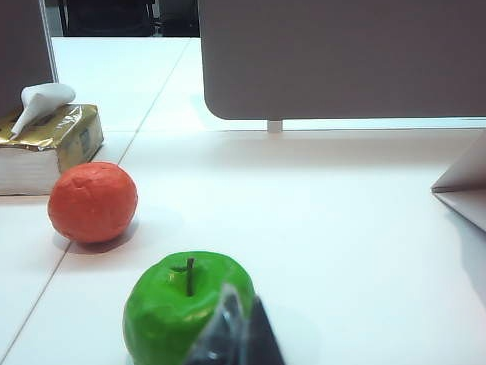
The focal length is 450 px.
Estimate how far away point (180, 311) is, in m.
0.255
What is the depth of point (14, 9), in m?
0.572
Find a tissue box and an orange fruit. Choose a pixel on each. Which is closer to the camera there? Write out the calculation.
Tissue box: at (23, 166), depth ≈ 48.2 cm
Orange fruit: at (94, 197), depth ≈ 38.5 cm
Compare the depths: 38.5 < 48.2
Closer to the camera: orange fruit
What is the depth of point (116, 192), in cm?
39.6
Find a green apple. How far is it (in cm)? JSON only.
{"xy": [172, 302], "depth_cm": 26.0}
